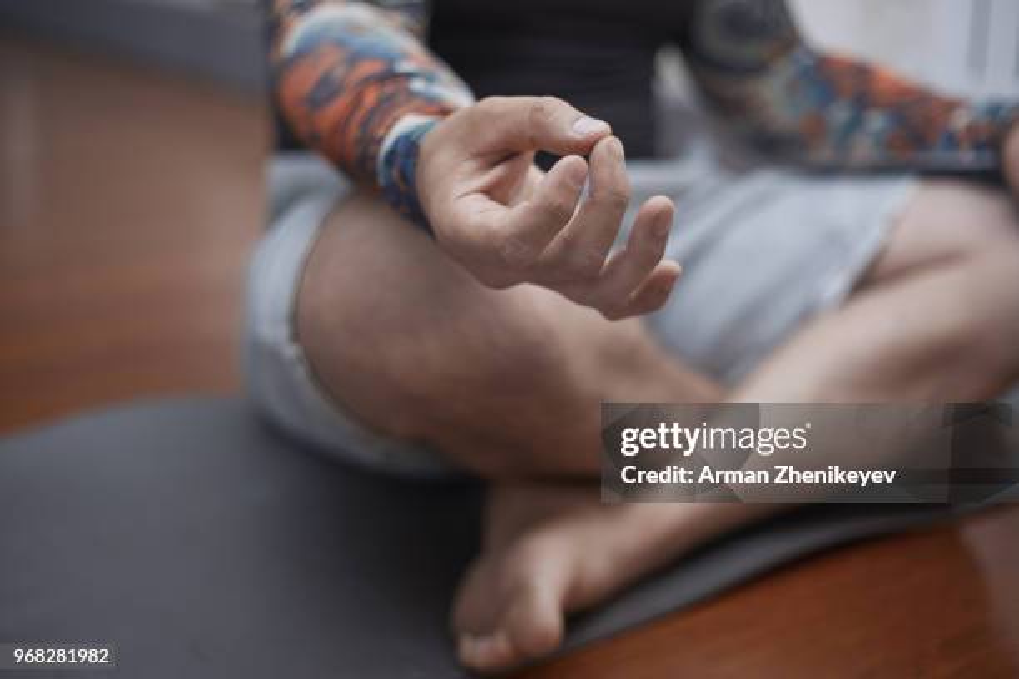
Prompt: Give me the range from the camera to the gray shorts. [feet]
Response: 4.5 feet

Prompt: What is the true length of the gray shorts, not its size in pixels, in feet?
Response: 1.7 feet

